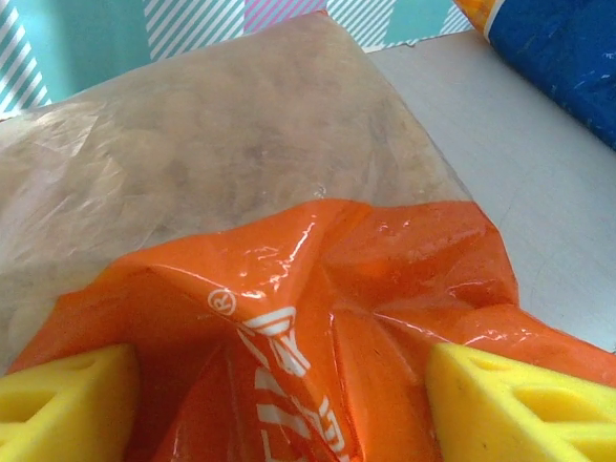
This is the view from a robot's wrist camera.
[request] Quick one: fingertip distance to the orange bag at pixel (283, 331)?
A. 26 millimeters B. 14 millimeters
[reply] A
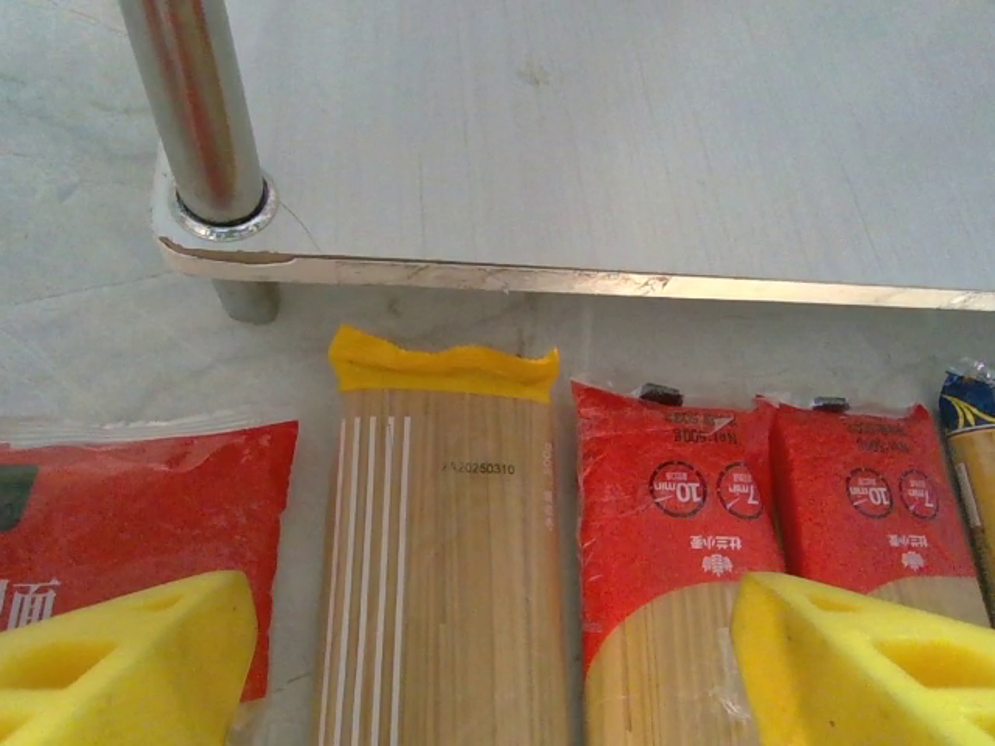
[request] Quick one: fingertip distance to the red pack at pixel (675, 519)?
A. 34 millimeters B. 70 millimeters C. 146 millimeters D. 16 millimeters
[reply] C
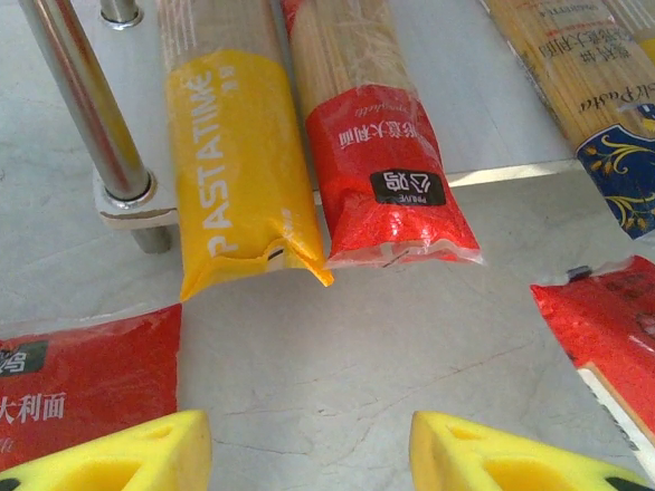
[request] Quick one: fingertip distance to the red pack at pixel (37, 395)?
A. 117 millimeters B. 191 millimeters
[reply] B
